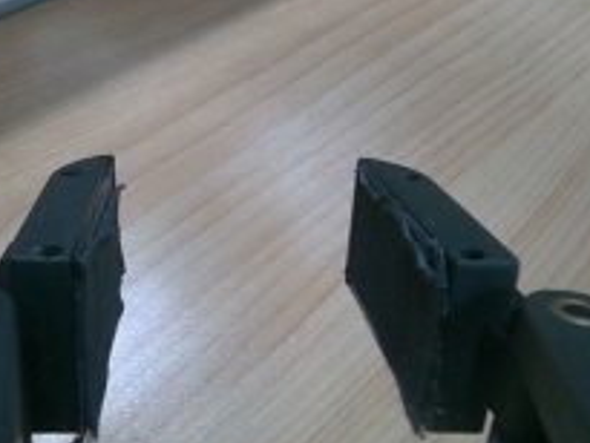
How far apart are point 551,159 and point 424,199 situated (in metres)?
0.166

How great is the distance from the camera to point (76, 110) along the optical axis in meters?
0.193

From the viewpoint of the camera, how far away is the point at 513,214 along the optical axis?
225 mm

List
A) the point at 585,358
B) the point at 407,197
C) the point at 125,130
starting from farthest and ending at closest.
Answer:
the point at 125,130 → the point at 407,197 → the point at 585,358

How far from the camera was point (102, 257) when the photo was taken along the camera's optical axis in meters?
0.088

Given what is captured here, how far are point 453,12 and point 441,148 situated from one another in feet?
0.263

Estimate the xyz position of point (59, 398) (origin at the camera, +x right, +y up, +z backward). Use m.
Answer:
(-0.031, -0.023, -0.079)

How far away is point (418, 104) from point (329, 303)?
9.5 cm

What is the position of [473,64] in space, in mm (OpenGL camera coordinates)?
(70, 63, -263)

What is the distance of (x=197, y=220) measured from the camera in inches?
7.30

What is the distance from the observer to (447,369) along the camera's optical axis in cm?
8.5

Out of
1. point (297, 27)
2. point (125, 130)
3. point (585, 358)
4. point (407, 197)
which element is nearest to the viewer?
point (585, 358)

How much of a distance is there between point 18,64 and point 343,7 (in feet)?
0.435

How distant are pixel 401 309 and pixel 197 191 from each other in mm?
109

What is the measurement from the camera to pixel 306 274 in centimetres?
18.7

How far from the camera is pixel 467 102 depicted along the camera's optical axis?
0.250 metres

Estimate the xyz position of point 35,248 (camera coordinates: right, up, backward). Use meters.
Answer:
(-0.034, -0.004, -0.077)

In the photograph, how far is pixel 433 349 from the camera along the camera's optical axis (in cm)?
8.5

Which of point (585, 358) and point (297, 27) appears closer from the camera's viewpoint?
point (585, 358)

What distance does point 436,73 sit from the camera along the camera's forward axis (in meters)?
0.254

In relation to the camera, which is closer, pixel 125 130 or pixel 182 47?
pixel 125 130

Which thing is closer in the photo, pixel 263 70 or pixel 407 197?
pixel 407 197

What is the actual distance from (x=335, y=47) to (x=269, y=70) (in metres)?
0.032
